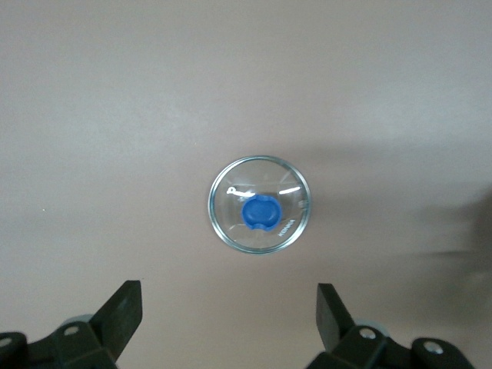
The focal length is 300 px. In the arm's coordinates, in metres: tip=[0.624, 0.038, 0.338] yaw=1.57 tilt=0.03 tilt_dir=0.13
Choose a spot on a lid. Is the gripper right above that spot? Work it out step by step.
Lid: pixel (255, 214)
Where the gripper would land: (241, 200)
Error right in the picture ≈ 0.022 m
Error up in the picture ≈ -0.015 m
Picture right, in the arm's axes = (cos(yaw), sin(yaw)) = (cos(1.57), sin(1.57)) = (0.001, 1.000)
Picture up, in the arm's axes = (-sin(yaw), cos(yaw)) = (-1.000, 0.001)
Move = error right × picture right + error up × picture up = 0.022 × (0.001, 1.000) + (-0.015) × (-1.000, 0.001) = (0.015, 0.022) m
New position = tip + move = (0.624, 0.038) + (0.015, 0.022) = (0.639, 0.060) m
Length of the move = √(0.015² + 0.022²) = 0.027 m
Lined up (within 0.02 m)? 0.027 ≥ 0.02, so no
